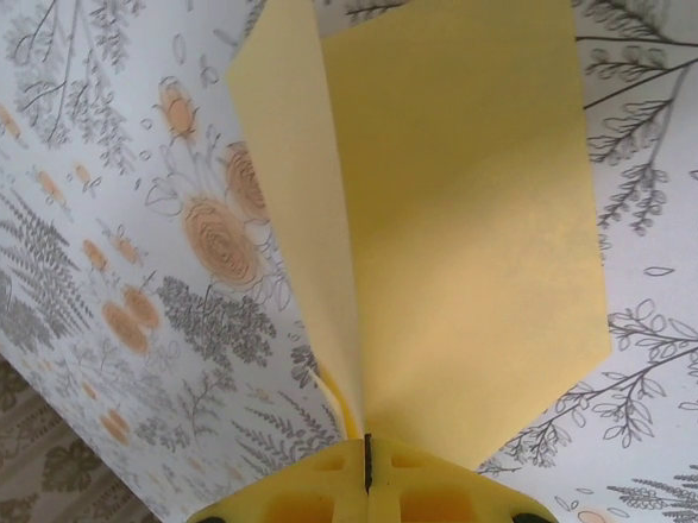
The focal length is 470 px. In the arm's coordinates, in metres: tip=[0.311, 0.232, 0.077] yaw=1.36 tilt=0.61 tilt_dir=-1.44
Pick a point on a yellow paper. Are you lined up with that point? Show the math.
Yellow paper: pixel (457, 106)
Going straight down, the gripper lands at: (474, 311)
Error right in the image: about -0.013 m
Error up in the image: about 0.052 m
Image right, in the arm's axes = (cos(yaw), sin(yaw)) = (cos(1.36), sin(1.36)) = (0.209, 0.978)
Image up, in the arm's axes = (-sin(yaw), cos(yaw)) = (-0.978, 0.209)
Move = error right * image right + error up * image up = -0.013 * (0.209, 0.978) + 0.052 * (-0.978, 0.209) = (-0.054, -0.002) m
New position = tip + move = (0.311, 0.232) + (-0.054, -0.002) = (0.257, 0.230) m
Distance to move = sqrt((-0.054)^2 + (-0.002)^2) = 0.054 m
Lined up (within 0.02 m)? 0.054 >= 0.02, so no
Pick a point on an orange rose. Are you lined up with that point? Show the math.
Orange rose: pixel (219, 240)
Going straight down, the gripper lands at: (474, 311)
Error right in the image: about -0.111 m
Error up in the image: about -0.015 m, ignoring height (the point only appears above the landing spot because of the viewpoint)
Image right, in the arm's axes = (cos(yaw), sin(yaw)) = (cos(1.36), sin(1.36)) = (0.209, 0.978)
Image up, in the arm's axes = (-sin(yaw), cos(yaw)) = (-0.978, 0.209)
Move = error right * image right + error up * image up = -0.111 * (0.209, 0.978) + (-0.015) * (-0.978, 0.209) = (-0.009, -0.112) m
New position = tip + move = (0.311, 0.232) + (-0.009, -0.112) = (0.302, 0.120) m
Distance to move = sqrt((-0.009)^2 + (-0.112)^2) = 0.112 m
Lined up (within 0.02 m)? 0.112 >= 0.02, so no
